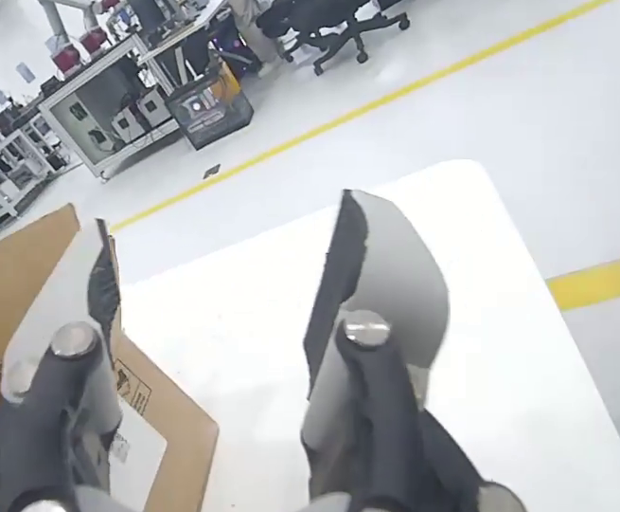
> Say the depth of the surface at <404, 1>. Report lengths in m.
The image puts the surface at <404, 1> at a depth of 3.38 metres.
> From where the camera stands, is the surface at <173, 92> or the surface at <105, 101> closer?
Checking the surface at <173, 92> against the surface at <105, 101>, the one with less depth is the surface at <173, 92>.
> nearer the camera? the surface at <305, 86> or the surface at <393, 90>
For the surface at <305, 86> versus the surface at <393, 90>, closer to the camera is the surface at <393, 90>.
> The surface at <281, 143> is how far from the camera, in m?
The depth at the surface at <281, 143> is 2.60 metres.
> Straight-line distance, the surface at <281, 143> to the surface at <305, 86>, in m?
The distance from the surface at <281, 143> to the surface at <305, 86> is 0.71 metres.
